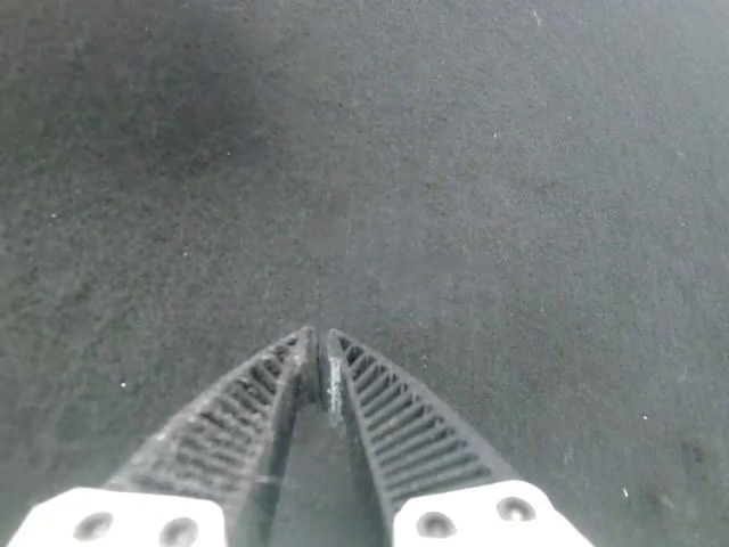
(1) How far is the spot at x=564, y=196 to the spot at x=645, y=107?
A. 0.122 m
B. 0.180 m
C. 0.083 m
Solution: C
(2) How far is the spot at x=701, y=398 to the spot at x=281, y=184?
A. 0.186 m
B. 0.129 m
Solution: A
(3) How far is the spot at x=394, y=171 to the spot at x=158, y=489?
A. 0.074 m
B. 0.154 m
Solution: B
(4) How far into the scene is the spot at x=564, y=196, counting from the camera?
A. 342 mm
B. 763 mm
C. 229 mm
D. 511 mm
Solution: C
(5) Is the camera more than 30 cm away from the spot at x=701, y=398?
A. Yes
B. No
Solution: B
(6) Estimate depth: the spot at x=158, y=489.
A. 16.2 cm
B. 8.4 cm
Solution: B
